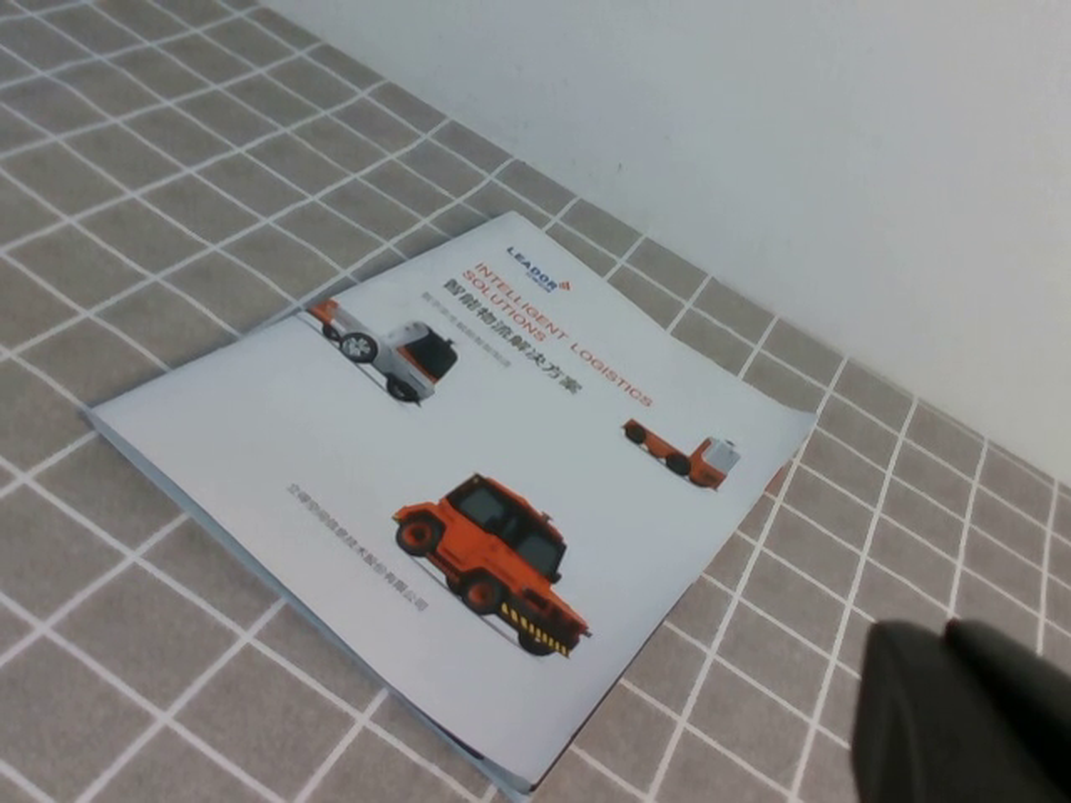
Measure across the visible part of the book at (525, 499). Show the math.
Actual size ≈ 20.4 cm
Endpoints: (290, 317), (669, 610)
Size in the image = √((669 - 290)² + (610 - 317)²) = 479 px
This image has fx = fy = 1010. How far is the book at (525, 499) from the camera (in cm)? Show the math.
Depth = focal length · actual size / size in the image = 1010 · 20.4 / 479 = 43.0 cm
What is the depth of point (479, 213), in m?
0.568
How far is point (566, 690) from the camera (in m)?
0.369
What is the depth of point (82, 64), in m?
0.514
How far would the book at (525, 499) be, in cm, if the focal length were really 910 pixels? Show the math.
Depth = focal length · actual size / size in the image = 910 · 20.4 / 479 = 38.8 cm
